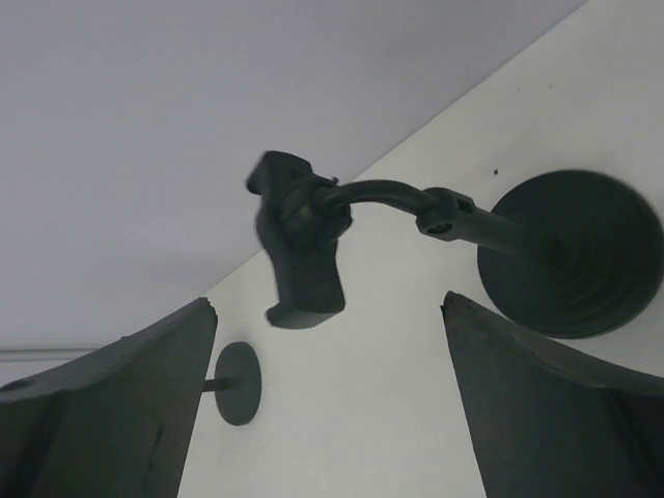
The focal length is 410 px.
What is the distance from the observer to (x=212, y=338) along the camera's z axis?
144mm

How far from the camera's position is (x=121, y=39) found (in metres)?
0.255

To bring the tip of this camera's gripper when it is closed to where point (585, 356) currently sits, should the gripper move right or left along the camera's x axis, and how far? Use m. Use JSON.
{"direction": "right", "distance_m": 0.056}

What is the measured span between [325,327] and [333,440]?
0.384 feet

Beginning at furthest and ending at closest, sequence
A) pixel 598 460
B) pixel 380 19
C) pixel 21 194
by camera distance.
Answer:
pixel 21 194 > pixel 380 19 > pixel 598 460

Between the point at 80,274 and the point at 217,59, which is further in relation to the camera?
the point at 80,274

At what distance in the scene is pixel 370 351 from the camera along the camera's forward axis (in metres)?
0.397

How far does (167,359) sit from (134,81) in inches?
9.99

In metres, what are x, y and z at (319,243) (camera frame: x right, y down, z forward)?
(-0.006, -0.005, 0.169)

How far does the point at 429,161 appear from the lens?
37.5 cm

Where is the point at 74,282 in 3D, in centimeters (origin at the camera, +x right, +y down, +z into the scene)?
(-36.9, 4.0, 57.2)

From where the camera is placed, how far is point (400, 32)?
283 millimetres

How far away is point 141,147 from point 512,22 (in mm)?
310

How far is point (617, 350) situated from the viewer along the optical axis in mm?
246

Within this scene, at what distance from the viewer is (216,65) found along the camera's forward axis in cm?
28.4

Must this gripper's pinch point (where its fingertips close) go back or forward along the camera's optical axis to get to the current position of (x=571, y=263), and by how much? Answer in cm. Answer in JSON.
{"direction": "forward", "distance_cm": 11.1}

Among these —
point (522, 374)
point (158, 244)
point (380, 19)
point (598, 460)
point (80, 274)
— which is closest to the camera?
point (598, 460)

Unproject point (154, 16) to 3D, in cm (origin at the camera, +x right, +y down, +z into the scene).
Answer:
(-10.9, -14.6, 24.4)

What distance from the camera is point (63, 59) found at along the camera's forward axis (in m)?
0.260

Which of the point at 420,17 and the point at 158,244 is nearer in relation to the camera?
the point at 420,17

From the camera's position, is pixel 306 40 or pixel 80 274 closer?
pixel 306 40

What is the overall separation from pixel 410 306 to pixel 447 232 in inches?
7.35

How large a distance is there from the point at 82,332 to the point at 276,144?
2.141 ft

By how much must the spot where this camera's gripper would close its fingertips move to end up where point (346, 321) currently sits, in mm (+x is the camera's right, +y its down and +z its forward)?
(15, 53, 280)

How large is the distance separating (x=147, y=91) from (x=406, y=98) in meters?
0.205

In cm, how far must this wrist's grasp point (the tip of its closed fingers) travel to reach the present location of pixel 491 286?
19.2

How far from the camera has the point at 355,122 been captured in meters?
0.363
